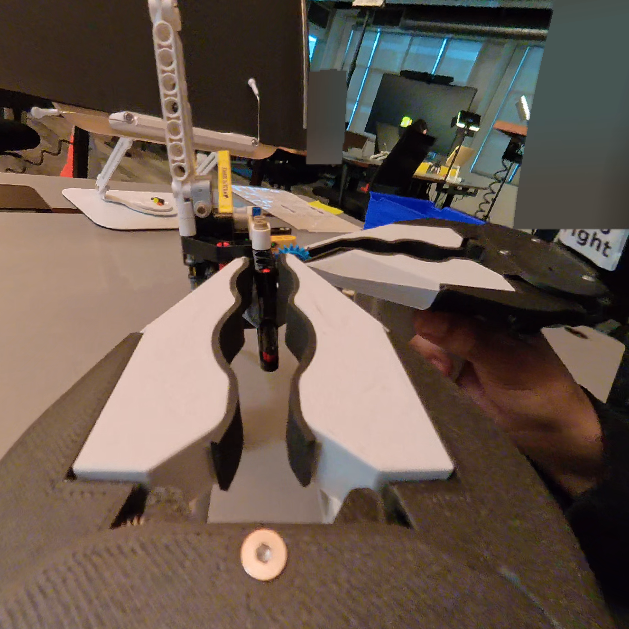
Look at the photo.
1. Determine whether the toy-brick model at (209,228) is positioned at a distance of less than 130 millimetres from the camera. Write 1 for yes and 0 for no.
0
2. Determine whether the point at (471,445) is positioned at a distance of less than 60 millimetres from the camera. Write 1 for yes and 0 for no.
0
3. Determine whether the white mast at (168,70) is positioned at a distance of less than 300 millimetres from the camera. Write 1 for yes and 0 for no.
1
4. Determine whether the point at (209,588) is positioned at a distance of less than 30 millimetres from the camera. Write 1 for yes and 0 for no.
0
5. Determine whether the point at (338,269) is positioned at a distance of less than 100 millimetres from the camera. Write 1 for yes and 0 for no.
0
